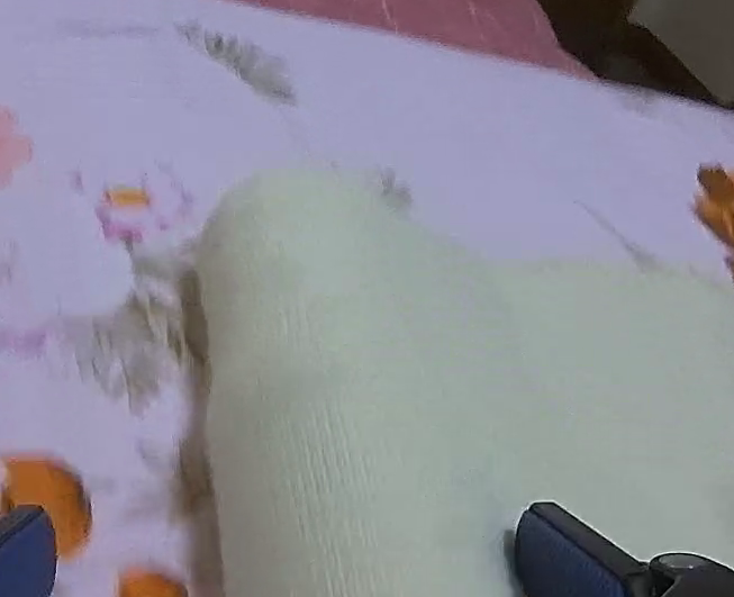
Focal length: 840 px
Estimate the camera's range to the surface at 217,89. Around 30.7cm
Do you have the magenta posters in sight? No
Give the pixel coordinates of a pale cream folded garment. 401,395
